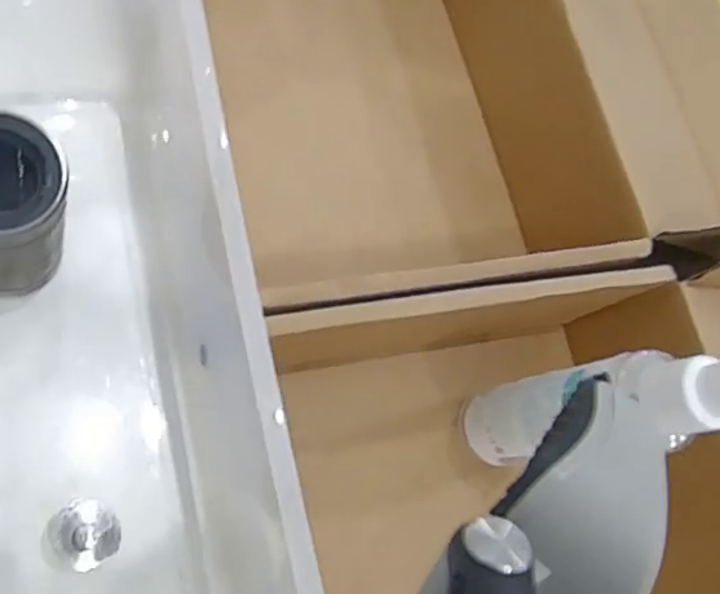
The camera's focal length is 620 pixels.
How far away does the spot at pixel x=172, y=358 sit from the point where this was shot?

27.7 cm

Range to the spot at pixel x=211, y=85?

22.2 cm

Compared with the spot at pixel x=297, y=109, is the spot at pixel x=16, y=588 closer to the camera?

Yep

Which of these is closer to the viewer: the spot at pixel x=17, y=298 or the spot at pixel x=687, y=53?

The spot at pixel x=17, y=298

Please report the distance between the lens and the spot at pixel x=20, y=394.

24.3 cm

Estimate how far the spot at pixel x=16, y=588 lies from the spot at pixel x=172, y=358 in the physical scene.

12.1 cm

